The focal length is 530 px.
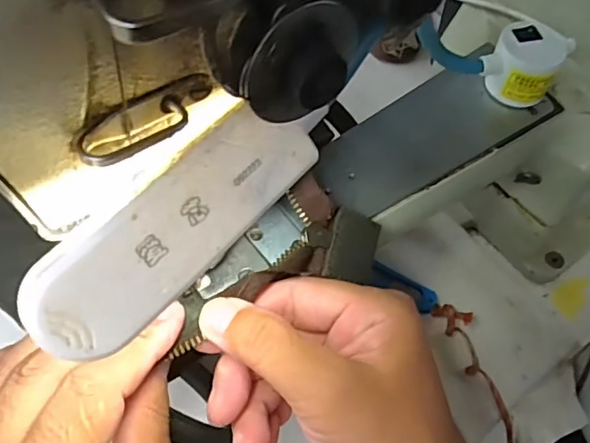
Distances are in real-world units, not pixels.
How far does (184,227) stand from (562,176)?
0.285 meters

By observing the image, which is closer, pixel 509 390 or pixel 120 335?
pixel 120 335

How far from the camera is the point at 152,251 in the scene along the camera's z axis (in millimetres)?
122

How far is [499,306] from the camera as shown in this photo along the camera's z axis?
36.4 cm

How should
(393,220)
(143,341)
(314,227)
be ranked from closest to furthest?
(143,341) → (314,227) → (393,220)

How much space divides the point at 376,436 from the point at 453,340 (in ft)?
0.598

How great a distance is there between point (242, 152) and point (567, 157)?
0.260 meters

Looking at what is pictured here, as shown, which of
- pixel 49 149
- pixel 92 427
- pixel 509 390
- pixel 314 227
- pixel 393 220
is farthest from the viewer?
pixel 509 390

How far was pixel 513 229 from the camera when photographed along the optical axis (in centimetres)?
39.1

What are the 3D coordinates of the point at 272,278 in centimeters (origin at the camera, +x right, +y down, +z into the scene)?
(-0.9, 2.4, 22.5)

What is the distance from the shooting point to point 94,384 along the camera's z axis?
18.5 centimetres

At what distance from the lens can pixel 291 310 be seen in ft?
0.753

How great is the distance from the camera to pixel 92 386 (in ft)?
0.602

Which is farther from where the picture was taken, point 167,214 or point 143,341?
point 143,341

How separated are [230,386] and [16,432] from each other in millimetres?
72

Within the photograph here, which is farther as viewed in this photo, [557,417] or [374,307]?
[557,417]

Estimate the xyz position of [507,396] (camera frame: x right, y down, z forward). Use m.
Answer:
(0.147, 0.122, 0.346)

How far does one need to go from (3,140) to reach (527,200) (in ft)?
1.113

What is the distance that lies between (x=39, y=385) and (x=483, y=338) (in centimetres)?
27.9

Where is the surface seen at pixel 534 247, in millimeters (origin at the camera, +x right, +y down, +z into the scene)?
(184, 20, 386)

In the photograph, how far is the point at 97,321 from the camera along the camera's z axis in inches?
4.68

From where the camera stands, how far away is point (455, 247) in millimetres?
389

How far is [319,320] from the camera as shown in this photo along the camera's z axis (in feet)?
0.741
